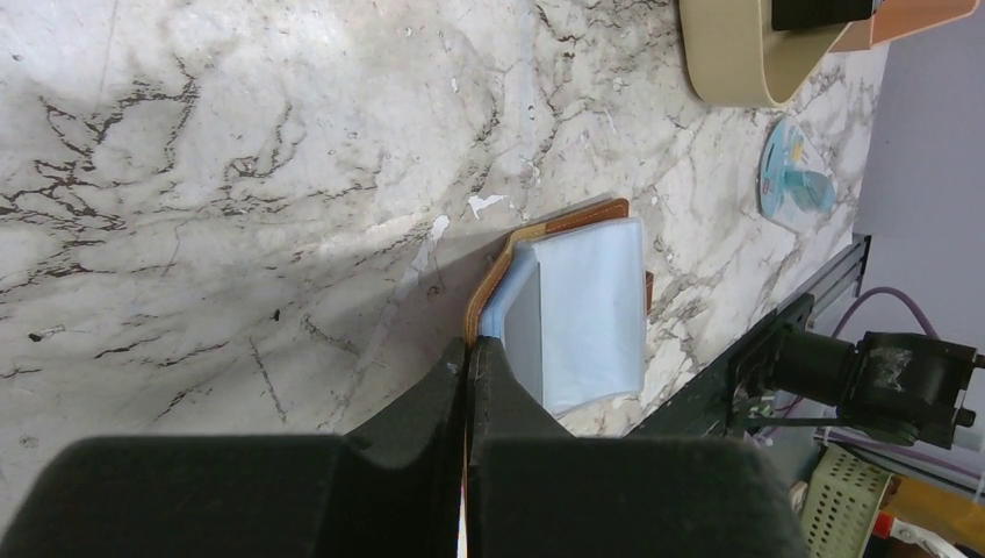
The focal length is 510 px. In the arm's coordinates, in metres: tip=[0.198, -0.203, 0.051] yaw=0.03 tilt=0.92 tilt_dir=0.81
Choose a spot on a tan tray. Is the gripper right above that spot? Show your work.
Tan tray: pixel (750, 61)
Where the gripper would land: (392, 312)
Gap right in the image ≈ 0.179 m
Gap up in the image ≈ 0.097 m
Image right, in the arm's axes = (cos(yaw), sin(yaw)) = (cos(0.03), sin(0.03)) = (1.000, 0.030)
Image up, in the arm's axes = (-sin(yaw), cos(yaw)) = (-0.030, 1.000)
Move = gap right × image right + gap up × image up = 0.179 × (1.000, 0.030) + 0.097 × (-0.030, 1.000) = (0.176, 0.102) m
New position = tip + move = (0.198, -0.203) + (0.176, 0.102) = (0.374, -0.101) m
Distance to move = √(0.176² + 0.102²) = 0.203 m
Lined up (within 0.02 m)? 0.203 ≥ 0.02, so no
